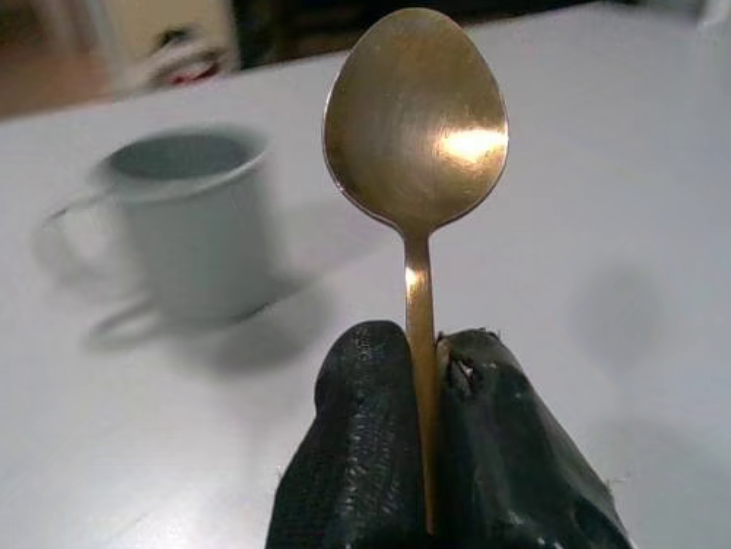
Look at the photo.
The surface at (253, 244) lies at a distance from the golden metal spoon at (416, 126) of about 18.6 cm.
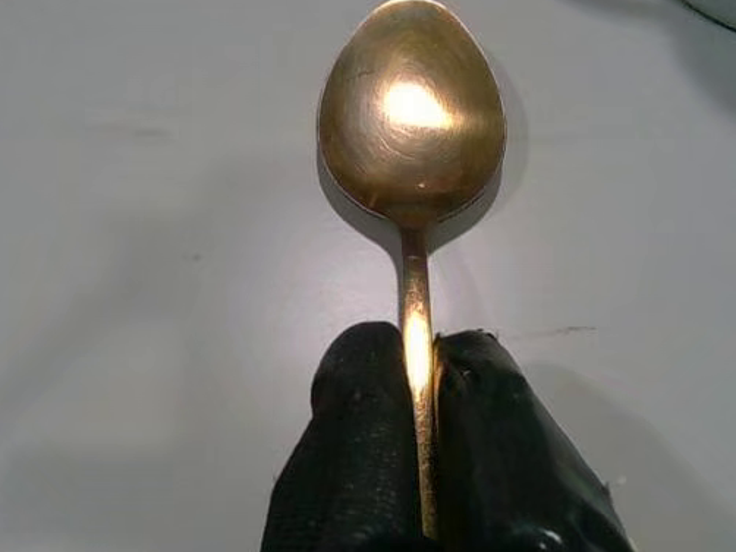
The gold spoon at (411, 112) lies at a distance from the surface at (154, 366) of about 7.3 cm.
